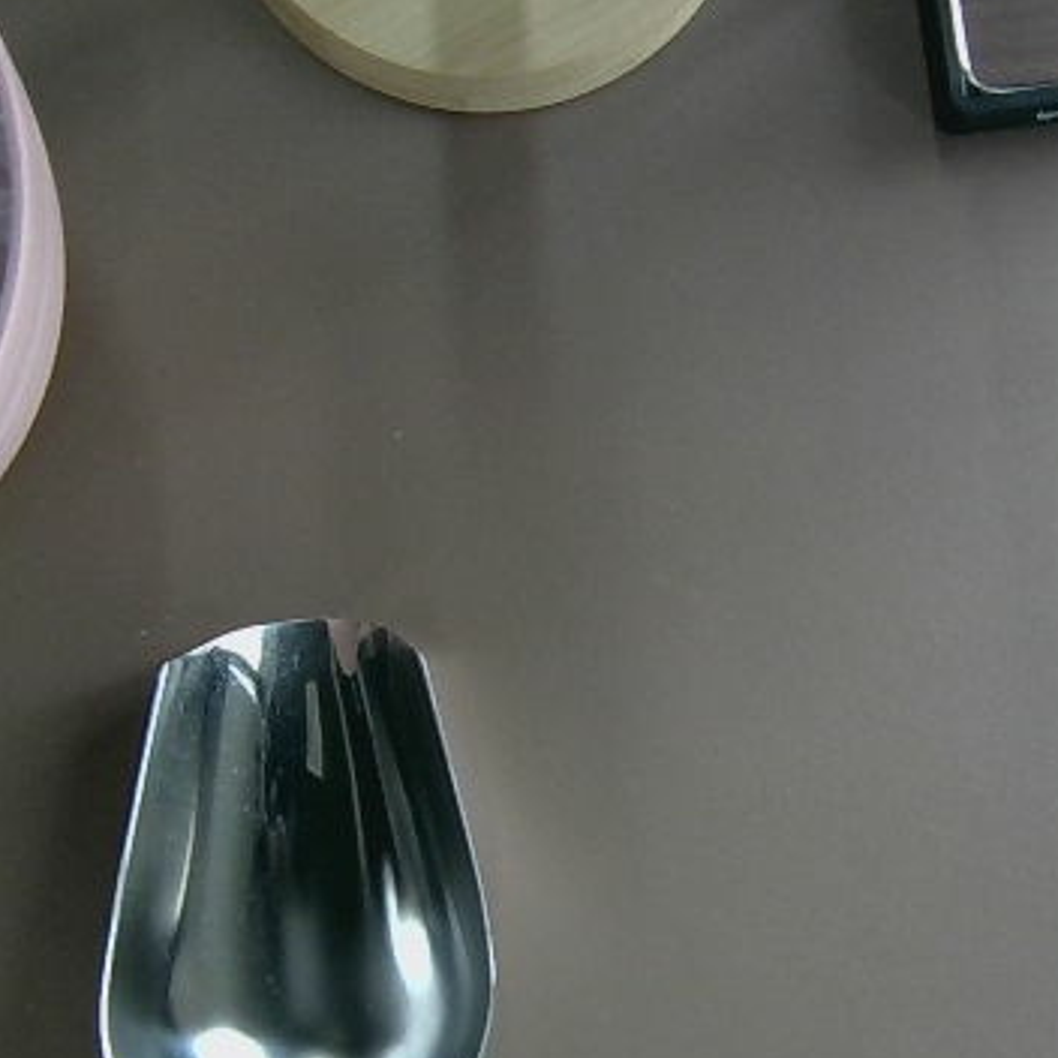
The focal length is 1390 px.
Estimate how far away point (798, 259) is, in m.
0.397
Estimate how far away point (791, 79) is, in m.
0.399
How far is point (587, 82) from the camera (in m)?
0.395
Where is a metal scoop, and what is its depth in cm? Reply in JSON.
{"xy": [296, 912], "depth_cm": 36.1}
